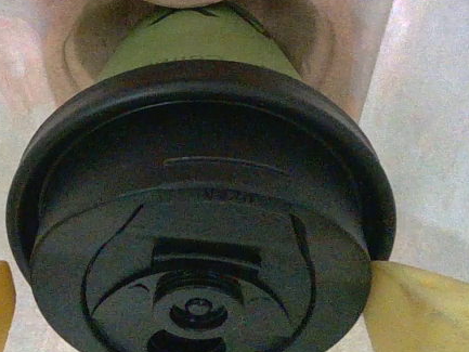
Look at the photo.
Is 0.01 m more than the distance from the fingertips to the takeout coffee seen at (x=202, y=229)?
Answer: no
